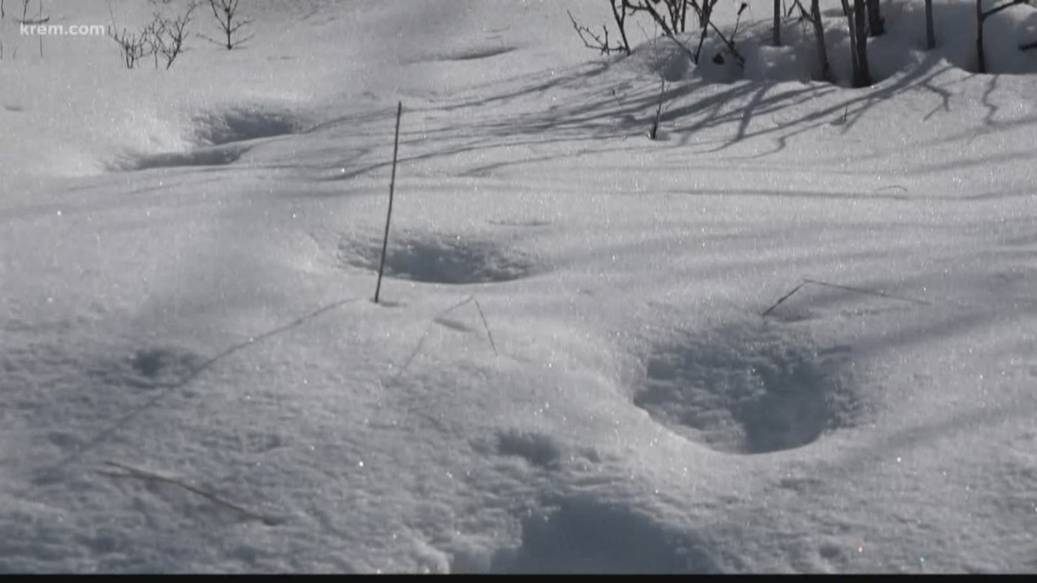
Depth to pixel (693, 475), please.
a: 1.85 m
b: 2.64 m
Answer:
a
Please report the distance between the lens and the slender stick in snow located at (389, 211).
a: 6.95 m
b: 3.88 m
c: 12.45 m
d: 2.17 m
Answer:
d
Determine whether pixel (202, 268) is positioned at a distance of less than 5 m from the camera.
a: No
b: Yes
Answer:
b
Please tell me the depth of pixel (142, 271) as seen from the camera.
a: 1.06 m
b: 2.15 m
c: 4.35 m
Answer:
b
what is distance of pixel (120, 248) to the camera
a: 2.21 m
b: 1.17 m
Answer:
a
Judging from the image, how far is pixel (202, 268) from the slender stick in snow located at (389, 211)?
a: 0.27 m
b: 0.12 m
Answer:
a
